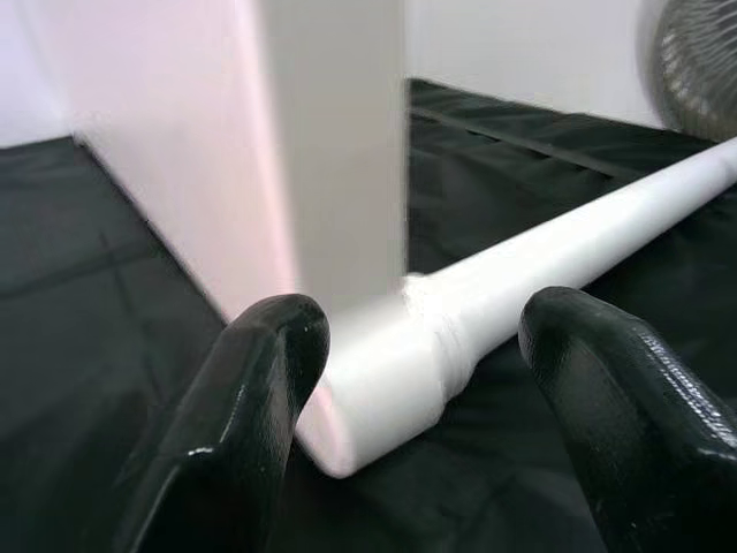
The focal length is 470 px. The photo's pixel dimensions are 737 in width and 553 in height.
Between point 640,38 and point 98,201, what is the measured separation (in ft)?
1.70

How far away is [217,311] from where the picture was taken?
0.25 meters

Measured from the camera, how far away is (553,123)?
0.47 metres

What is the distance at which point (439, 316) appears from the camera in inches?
6.62

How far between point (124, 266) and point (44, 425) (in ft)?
0.40

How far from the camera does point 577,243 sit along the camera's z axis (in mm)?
222

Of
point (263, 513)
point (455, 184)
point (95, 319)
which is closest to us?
point (263, 513)

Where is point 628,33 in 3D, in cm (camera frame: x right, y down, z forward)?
(25.9, -24.4, 47.3)

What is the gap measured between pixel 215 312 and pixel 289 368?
17.9cm

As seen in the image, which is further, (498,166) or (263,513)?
(498,166)

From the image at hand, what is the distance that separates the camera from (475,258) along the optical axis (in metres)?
0.20

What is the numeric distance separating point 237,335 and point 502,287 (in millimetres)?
134

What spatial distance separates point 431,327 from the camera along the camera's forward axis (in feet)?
0.54

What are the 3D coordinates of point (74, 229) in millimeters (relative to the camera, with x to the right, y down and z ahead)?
(-212, -32, 332)

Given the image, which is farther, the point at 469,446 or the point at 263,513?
the point at 469,446

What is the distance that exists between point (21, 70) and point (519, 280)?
46.8 cm

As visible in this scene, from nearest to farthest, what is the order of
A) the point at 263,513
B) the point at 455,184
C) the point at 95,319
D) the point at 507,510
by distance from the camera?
the point at 263,513, the point at 507,510, the point at 95,319, the point at 455,184

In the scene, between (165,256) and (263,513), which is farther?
(165,256)

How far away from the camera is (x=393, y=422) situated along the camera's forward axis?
0.507 feet

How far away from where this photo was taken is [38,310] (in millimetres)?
258

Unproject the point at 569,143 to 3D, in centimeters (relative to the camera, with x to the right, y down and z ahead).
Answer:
(17.8, -11.9, 42.3)

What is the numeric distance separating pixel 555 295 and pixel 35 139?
1.715 feet

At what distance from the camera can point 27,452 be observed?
18.2 centimetres
